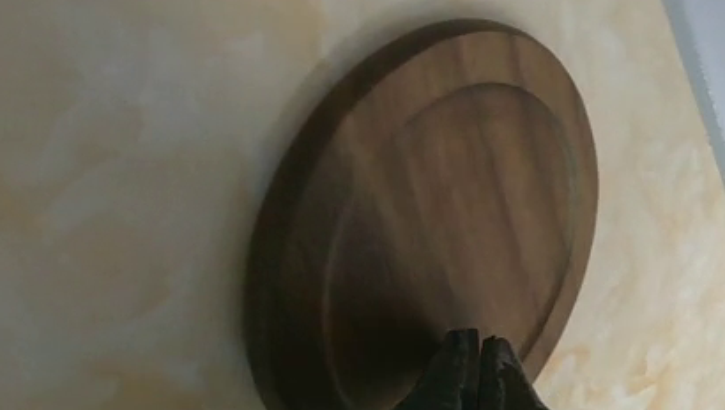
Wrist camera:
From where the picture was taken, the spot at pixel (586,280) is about 7.5in away.
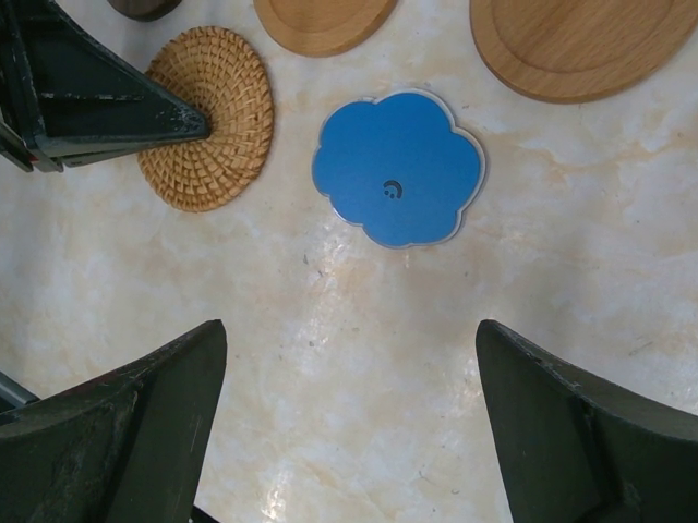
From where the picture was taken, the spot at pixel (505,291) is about 8.3in away.
